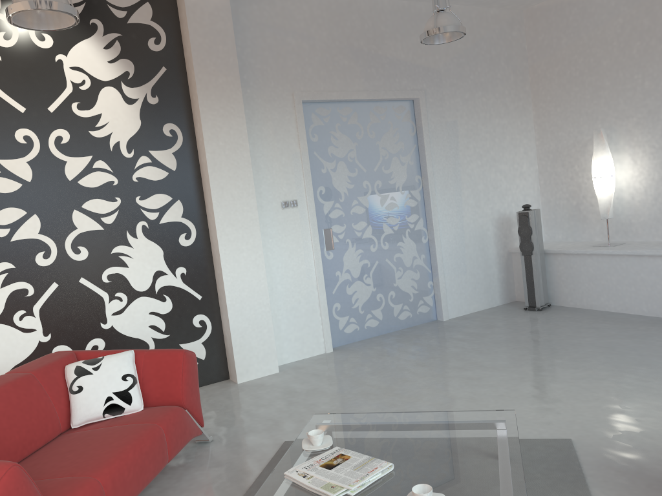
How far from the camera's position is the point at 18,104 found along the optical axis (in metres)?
4.32

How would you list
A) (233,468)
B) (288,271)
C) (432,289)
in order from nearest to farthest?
1. (233,468)
2. (288,271)
3. (432,289)

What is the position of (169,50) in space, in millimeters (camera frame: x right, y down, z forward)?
(-1373, -1687, 4881)

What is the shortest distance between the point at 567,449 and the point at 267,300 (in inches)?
111

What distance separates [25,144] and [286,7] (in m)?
2.64

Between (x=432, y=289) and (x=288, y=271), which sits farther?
(x=432, y=289)

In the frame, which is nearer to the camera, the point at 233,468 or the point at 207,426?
the point at 233,468

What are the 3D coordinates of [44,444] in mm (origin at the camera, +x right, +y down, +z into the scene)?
(-1545, 1060, 3096)

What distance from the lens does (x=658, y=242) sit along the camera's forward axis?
19.3 ft

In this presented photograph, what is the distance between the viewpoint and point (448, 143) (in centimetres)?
644

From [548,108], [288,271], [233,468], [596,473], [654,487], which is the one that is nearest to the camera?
[654,487]

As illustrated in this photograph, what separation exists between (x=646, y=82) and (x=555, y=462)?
4.53 meters

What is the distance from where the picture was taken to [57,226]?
446cm

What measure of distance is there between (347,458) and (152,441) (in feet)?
3.59

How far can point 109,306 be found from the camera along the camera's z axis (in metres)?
4.66

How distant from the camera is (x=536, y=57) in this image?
6941 mm

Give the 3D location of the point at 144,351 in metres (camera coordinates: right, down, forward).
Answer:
(-1.17, 0.65, 3.59)

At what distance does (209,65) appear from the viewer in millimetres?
4849

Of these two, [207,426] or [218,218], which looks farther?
[218,218]

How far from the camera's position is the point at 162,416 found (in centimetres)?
323

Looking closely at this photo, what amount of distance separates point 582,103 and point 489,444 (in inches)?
201

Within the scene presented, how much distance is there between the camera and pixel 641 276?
219 inches

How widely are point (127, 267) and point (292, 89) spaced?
2.25m
